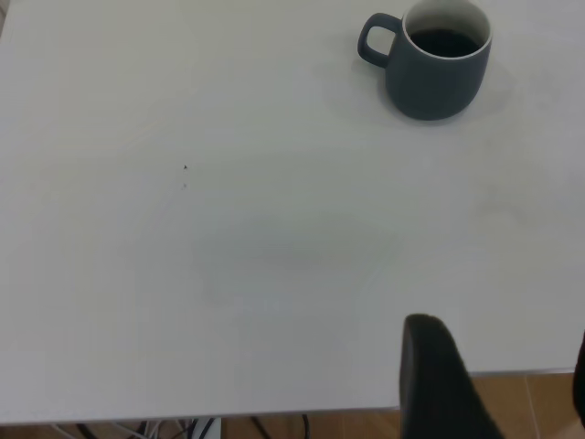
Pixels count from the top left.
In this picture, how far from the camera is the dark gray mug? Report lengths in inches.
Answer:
19.6
